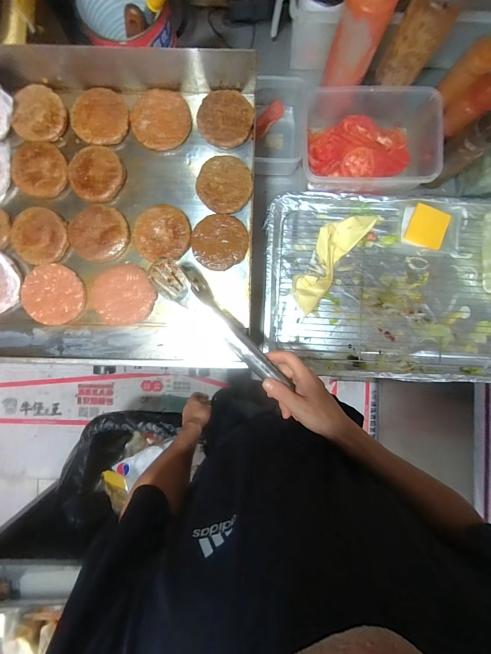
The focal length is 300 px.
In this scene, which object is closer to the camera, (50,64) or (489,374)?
(50,64)

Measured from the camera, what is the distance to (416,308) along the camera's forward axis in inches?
25.60

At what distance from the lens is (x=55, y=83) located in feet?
1.591

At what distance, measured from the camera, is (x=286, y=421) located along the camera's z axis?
0.407m

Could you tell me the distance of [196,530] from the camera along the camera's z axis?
263 millimetres

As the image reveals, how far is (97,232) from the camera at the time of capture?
19.35 inches

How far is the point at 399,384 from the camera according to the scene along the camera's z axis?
1211 millimetres

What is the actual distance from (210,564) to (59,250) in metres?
0.496

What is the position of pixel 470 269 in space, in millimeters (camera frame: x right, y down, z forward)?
(474, -122, 629)

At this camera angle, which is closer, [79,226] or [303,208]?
[79,226]

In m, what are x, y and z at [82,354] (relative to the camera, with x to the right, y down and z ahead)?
(-0.278, 0.048, 0.509)

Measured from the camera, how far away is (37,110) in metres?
0.487

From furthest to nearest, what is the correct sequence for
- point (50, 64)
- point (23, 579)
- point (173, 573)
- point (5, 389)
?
point (5, 389) → point (23, 579) → point (50, 64) → point (173, 573)

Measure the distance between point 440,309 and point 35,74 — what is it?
86.0cm

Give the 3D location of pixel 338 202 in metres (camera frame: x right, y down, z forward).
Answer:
(0.201, -0.268, 0.643)

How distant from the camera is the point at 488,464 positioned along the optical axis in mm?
742

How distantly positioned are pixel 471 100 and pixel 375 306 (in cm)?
38.4

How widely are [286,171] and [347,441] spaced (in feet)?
1.818

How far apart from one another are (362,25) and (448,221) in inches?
14.49

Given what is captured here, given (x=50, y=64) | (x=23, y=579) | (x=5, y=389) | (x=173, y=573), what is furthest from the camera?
(x=5, y=389)

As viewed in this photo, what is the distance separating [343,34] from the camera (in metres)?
0.480

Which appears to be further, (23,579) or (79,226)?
(23,579)

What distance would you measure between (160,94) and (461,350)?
75.8cm
